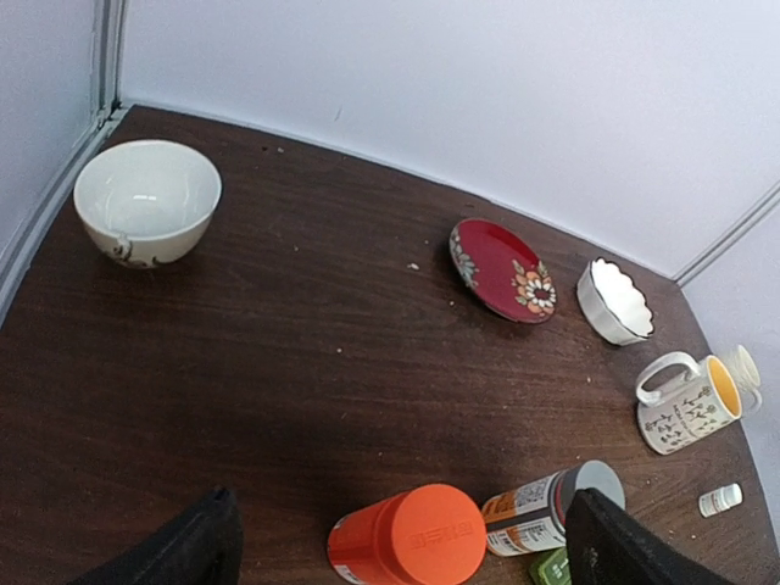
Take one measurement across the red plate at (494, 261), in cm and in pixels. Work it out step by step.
Actual size: about 15.5 cm
Opposite edges: (457, 225), (549, 317)
Apparent size = sqrt((549 - 457)^2 + (317 - 225)^2) = 130 px
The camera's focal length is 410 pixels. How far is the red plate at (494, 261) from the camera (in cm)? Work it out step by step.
Distance from the camera = focal length * actual size / apparent size = 410 * 15.5 / 130 = 48.9 cm
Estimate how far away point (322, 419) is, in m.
0.291
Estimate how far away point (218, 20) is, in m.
0.359
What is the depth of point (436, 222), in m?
0.499
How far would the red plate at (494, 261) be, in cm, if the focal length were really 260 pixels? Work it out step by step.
Distance from the camera = focal length * actual size / apparent size = 260 * 15.5 / 130 = 31.0 cm
